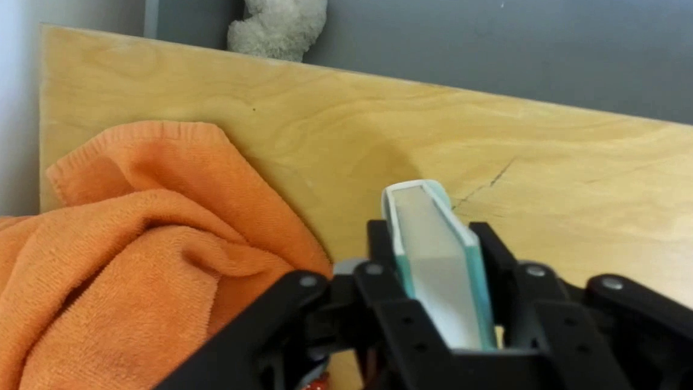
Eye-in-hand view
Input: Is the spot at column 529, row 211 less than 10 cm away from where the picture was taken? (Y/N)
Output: N
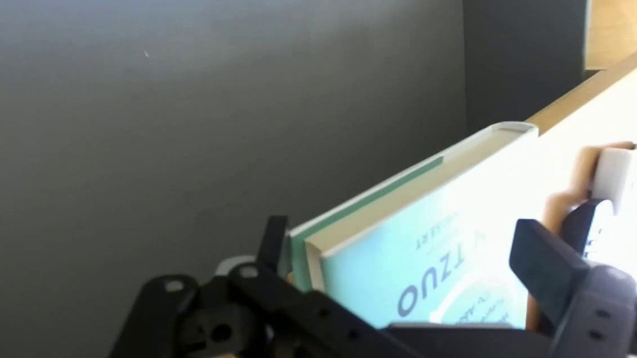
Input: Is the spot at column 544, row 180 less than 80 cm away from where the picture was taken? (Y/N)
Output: Y
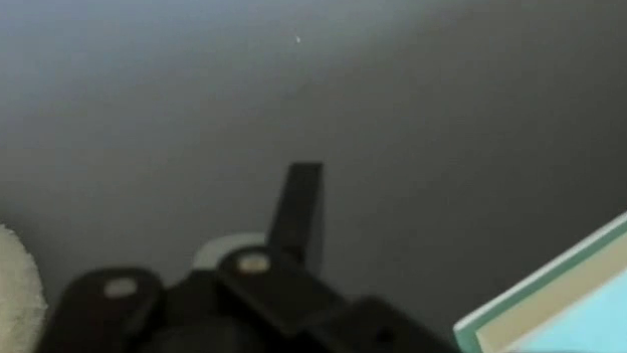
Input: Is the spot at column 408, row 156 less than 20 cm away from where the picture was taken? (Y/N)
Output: N
